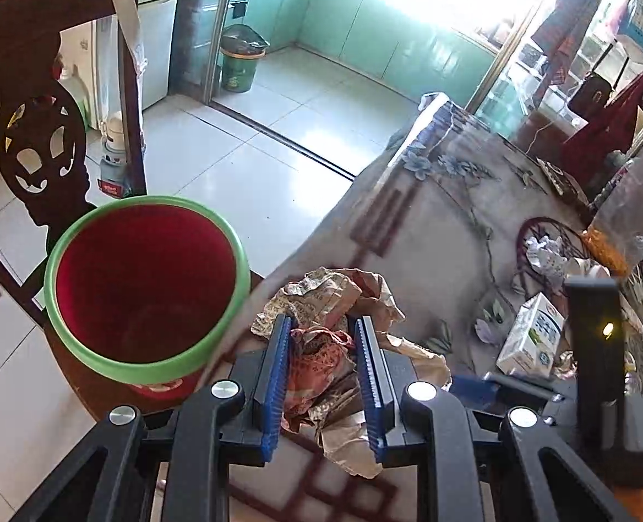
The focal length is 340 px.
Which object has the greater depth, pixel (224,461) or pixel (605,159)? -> pixel (605,159)
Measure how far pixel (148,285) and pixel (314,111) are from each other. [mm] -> 1724
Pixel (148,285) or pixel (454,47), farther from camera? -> pixel (454,47)
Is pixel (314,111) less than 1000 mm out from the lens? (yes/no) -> no
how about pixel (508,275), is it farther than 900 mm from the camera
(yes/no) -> no
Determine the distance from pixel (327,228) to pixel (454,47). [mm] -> 2505
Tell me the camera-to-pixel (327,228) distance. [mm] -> 371
